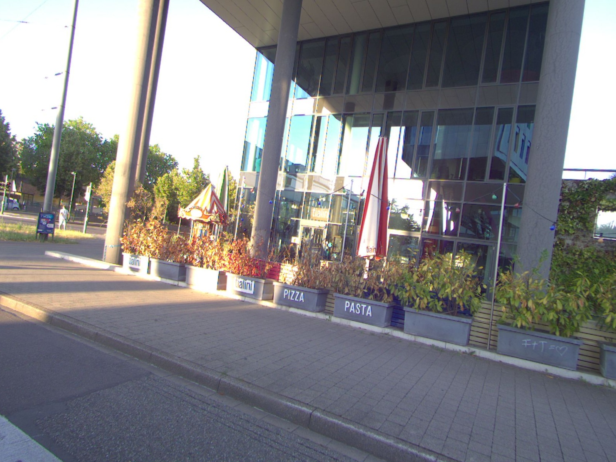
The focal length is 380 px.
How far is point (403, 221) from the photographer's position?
76430 millimetres

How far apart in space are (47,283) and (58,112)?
1264 centimetres

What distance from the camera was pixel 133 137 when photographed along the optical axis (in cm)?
1145

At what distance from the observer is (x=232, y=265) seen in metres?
8.07

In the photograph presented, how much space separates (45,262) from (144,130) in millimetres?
5638

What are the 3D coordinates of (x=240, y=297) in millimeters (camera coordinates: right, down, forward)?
(-1430, 1344, 7956)

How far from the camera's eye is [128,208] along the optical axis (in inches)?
450

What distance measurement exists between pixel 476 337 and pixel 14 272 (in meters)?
9.16

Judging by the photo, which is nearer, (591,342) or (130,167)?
(591,342)

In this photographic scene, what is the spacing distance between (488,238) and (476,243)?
421mm

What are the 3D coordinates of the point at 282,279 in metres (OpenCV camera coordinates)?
(-0.54, 1.00, 8.03)

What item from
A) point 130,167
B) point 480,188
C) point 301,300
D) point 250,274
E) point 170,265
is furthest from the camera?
point 480,188

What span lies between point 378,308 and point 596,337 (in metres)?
3.11

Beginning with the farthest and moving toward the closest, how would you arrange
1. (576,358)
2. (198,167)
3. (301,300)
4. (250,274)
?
1. (198,167)
2. (250,274)
3. (301,300)
4. (576,358)

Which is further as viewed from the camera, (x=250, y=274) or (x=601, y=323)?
(x=250, y=274)

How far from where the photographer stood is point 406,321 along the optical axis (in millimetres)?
6763

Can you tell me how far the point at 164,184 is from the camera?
4565cm

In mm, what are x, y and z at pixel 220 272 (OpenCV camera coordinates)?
(-1920, 870, 8237)

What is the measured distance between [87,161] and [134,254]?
59.0 metres

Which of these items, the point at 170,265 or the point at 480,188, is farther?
the point at 480,188

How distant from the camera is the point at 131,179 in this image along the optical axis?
1150 cm

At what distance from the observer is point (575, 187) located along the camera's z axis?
1696 centimetres

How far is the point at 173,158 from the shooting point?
77.5m
